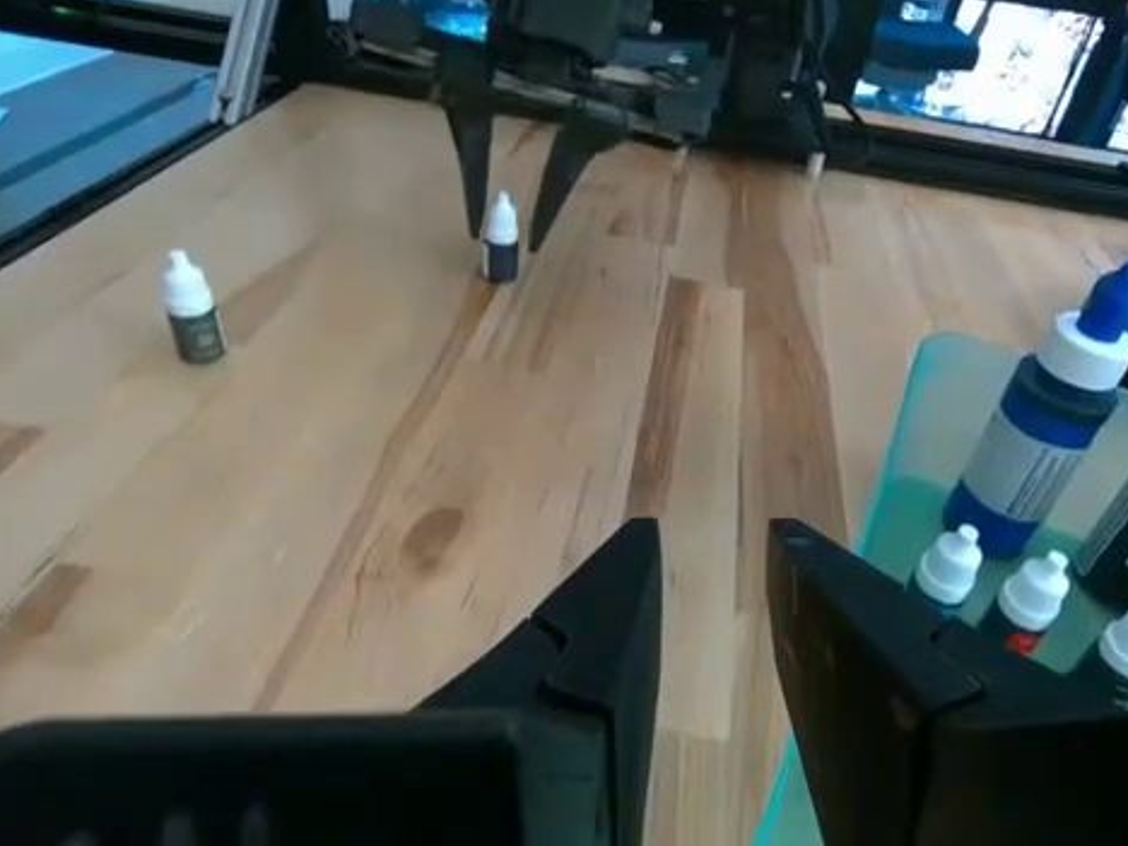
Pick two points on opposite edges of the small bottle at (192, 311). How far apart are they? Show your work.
True size ~ 4.8 cm
Endpoints: (178, 252), (205, 362)
Apparent size = sqrt((205 - 178)**2 + (362 - 252)**2) = 113 px
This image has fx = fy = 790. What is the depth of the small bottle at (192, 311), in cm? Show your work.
Depth = focal length * true size / apparent size = 790 * 4.8 / 113 = 33.6 cm
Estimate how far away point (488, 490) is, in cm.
30.5
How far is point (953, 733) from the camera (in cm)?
5.5
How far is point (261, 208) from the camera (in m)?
0.455
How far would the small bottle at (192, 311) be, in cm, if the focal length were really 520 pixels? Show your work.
Depth = focal length * true size / apparent size = 520 * 4.8 / 113 = 22.1 cm
